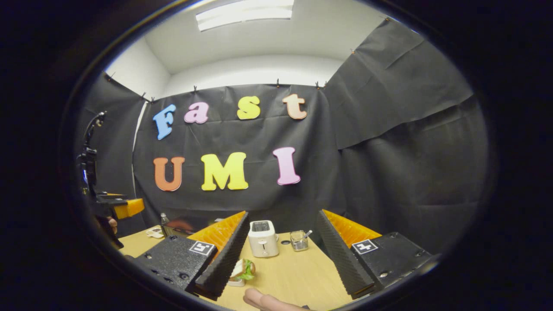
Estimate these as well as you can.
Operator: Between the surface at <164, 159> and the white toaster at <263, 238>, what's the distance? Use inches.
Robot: 38.9 inches.
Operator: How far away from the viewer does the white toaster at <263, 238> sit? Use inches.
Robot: 19.6 inches.
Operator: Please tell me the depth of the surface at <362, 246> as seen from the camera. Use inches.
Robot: 2.4 inches.
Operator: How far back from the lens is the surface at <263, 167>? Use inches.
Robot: 41.0 inches.
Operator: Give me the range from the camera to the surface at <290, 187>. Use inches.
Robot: 40.5 inches.
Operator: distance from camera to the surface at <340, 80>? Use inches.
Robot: 34.3 inches.
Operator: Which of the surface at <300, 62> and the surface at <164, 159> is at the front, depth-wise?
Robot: The surface at <164, 159>.
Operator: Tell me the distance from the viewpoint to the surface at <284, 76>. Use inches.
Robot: 50.1 inches.
